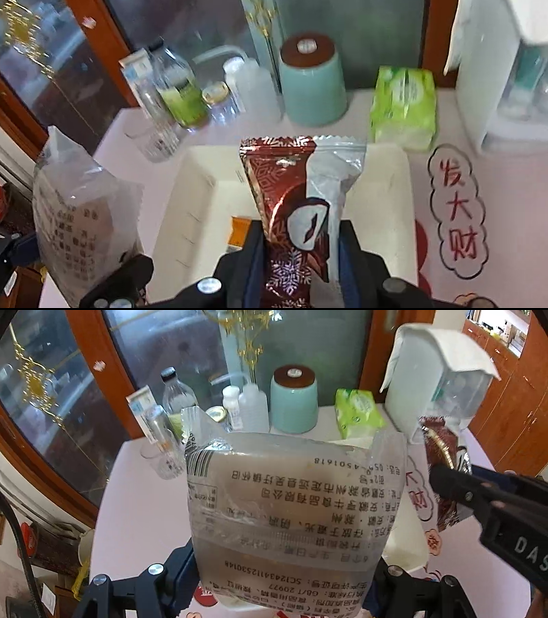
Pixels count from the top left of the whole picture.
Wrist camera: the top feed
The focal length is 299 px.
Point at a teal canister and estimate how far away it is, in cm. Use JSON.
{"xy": [312, 84], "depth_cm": 44.7}
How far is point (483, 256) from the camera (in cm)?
33.5
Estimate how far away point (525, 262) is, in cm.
31.2
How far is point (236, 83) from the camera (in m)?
0.48
